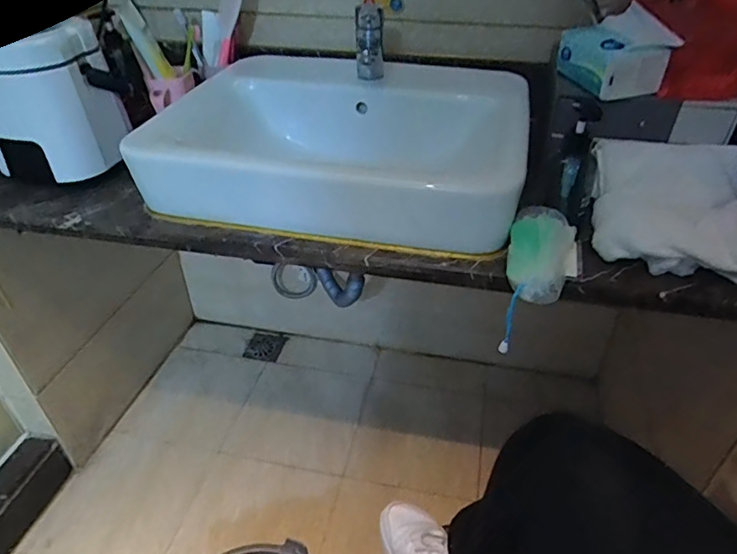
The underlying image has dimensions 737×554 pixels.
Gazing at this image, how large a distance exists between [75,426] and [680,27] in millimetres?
1336

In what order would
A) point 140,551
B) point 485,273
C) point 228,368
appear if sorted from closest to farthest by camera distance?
point 485,273, point 140,551, point 228,368

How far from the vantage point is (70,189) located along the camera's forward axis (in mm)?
808

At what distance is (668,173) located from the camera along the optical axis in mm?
692

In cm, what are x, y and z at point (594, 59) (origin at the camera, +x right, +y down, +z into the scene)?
(31.3, -30.1, 72.1)

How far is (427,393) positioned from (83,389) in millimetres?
805

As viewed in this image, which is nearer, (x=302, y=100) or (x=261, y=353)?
(x=302, y=100)

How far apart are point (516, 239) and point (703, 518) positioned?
34.4 cm

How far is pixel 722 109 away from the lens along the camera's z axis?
27.40 inches

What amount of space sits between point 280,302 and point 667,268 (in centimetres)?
99.9

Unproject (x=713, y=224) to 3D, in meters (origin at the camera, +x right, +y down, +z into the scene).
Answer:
(0.411, -0.063, 0.611)

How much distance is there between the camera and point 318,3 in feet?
3.332

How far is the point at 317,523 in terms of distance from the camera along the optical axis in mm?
1071

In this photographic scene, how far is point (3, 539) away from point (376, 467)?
2.402 ft

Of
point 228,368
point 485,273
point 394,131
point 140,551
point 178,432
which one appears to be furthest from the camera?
point 228,368

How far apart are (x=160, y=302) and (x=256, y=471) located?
1.829 ft

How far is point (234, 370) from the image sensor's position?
55.03 inches

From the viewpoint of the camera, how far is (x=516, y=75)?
880 mm

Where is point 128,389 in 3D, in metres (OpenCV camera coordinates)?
(-0.596, 0.280, 1.309)

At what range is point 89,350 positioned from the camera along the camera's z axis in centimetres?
118.9

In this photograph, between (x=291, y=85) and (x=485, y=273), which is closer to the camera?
(x=485, y=273)

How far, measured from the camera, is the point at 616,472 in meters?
0.446
